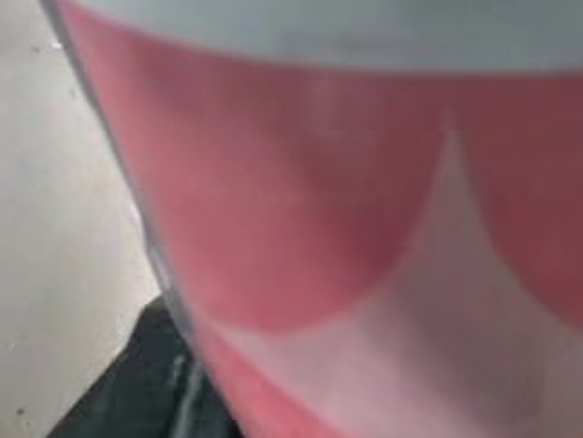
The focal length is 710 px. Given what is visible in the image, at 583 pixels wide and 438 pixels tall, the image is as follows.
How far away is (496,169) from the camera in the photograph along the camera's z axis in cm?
4.1

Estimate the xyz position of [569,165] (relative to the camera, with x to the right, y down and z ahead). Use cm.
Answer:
(1.6, -0.3, 4.0)

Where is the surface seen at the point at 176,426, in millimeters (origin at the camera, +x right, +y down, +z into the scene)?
(-10, 17, 61)

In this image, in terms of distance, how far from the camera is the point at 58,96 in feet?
0.601

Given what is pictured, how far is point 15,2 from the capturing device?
222 mm

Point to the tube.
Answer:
[466,234]

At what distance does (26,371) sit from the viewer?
12.5 centimetres

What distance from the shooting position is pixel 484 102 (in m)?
0.038

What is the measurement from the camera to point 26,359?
12.7cm

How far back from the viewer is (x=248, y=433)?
0.062m

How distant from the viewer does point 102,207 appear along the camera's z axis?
0.497 ft
